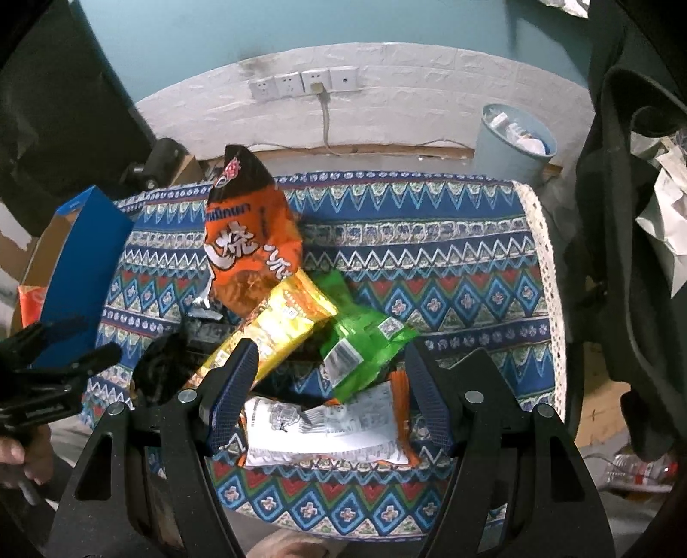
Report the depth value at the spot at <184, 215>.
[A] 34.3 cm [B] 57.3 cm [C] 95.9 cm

[A] 34.3 cm

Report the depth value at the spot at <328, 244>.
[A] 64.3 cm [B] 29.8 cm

[B] 29.8 cm

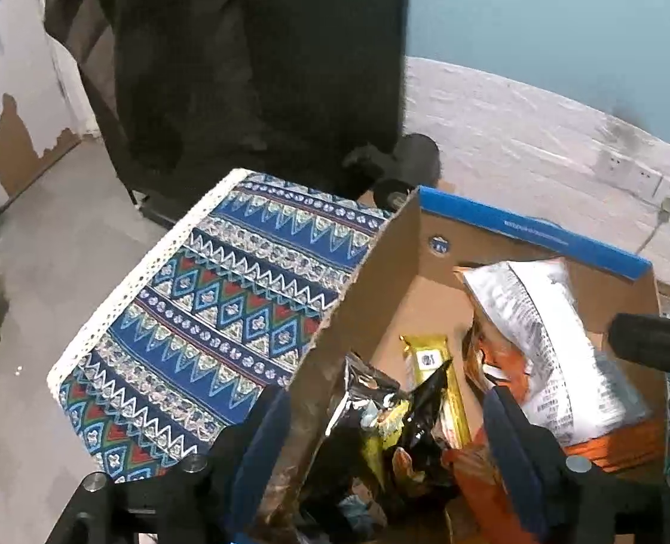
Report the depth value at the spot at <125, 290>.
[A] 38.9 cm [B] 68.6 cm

[A] 38.9 cm

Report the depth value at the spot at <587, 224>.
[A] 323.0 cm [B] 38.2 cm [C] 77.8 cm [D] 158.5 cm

[C] 77.8 cm

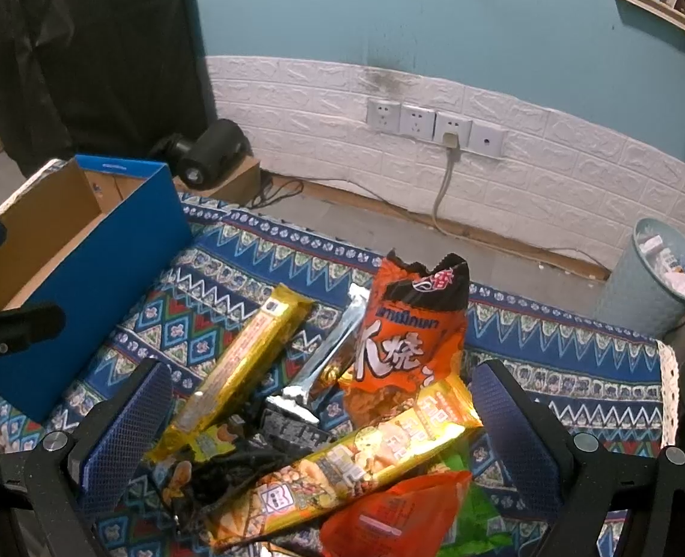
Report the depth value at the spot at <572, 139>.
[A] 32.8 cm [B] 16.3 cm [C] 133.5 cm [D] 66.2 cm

[D] 66.2 cm

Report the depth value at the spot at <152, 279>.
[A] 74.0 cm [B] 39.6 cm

[B] 39.6 cm

